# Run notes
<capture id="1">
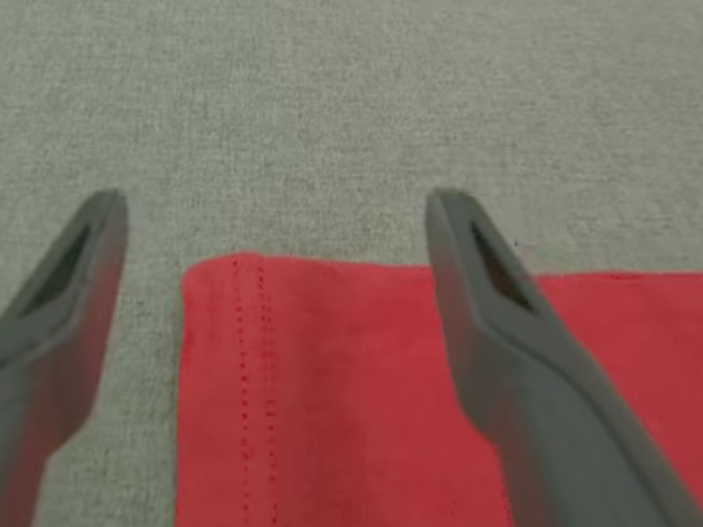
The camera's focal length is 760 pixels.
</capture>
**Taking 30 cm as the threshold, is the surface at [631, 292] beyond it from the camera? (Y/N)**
N

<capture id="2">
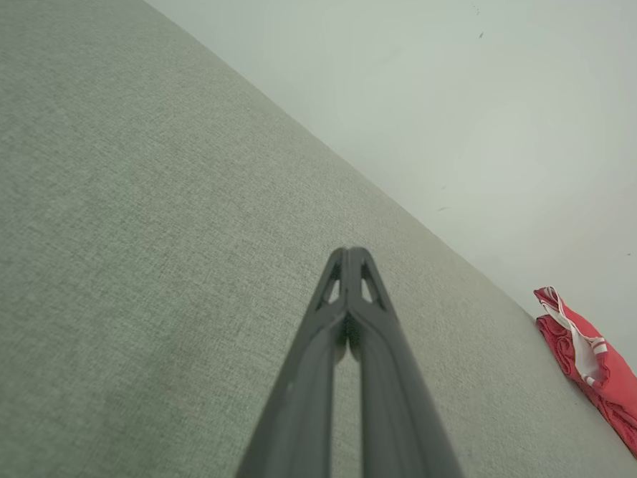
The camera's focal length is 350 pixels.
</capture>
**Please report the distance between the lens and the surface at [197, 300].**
about 16.7 cm

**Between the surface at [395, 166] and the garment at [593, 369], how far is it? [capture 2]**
about 41.2 cm

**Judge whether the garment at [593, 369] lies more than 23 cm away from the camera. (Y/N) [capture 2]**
Y

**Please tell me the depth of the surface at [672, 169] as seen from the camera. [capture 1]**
about 21.4 cm

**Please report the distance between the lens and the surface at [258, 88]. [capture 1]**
about 20.8 cm

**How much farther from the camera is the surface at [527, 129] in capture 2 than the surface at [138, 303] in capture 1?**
40.2 cm

